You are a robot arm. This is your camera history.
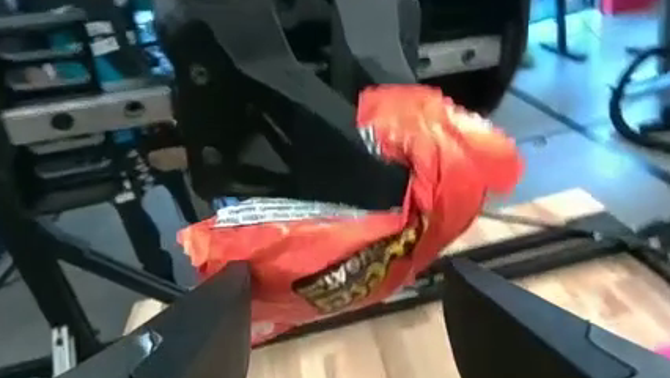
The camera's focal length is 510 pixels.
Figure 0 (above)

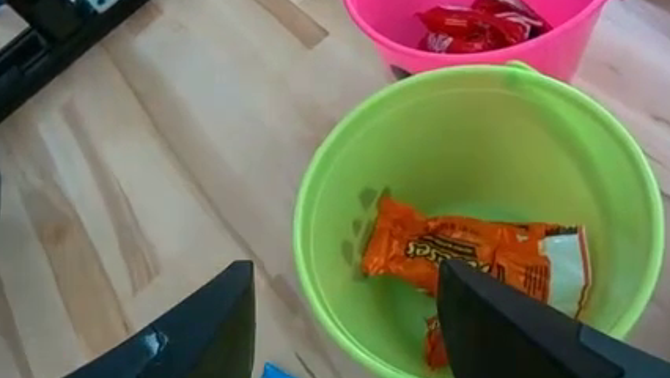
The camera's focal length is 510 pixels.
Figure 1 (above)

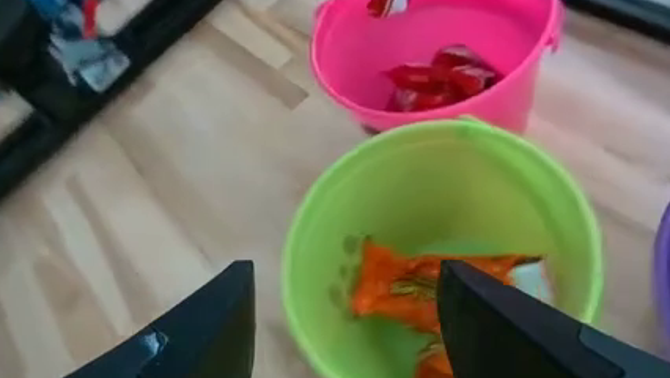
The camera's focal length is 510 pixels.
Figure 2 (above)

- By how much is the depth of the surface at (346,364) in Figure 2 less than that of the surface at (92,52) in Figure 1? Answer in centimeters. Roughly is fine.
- 26 cm
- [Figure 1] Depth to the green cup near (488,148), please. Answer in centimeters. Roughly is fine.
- 28 cm
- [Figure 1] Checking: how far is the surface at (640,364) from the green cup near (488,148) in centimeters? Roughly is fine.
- 22 cm
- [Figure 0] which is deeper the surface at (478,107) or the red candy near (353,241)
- The surface at (478,107)
